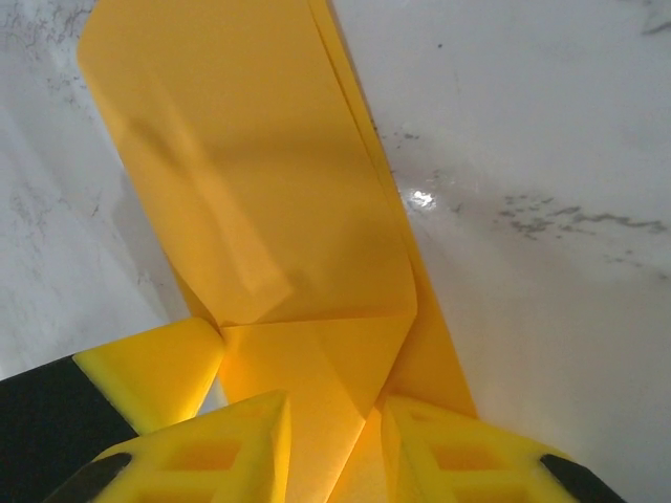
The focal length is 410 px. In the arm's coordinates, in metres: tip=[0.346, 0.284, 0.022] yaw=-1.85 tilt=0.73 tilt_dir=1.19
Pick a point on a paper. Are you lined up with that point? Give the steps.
Paper: pixel (263, 189)
Spot straight below the gripper: (359, 396)
Offset right in the image ≈ -0.030 m
Offset up in the image ≈ 0.047 m
Image right, in the arm's axes = (cos(yaw), sin(yaw)) = (cos(-1.85), sin(-1.85)) = (-0.276, -0.961)
Image up, in the arm's axes = (-sin(yaw), cos(yaw)) = (0.961, -0.276)
Move = offset right · image right + offset up · image up = -0.030 · (-0.276, -0.961) + 0.047 · (0.961, -0.276) = (0.053, 0.016) m
Goal = tip + move = (0.346, 0.284) + (0.053, 0.016) = (0.399, 0.300) m
Length of the move = √(0.053² + 0.016²) = 0.055 m
Lined up (within 0.02 m)? 0.055 ≥ 0.02, so no
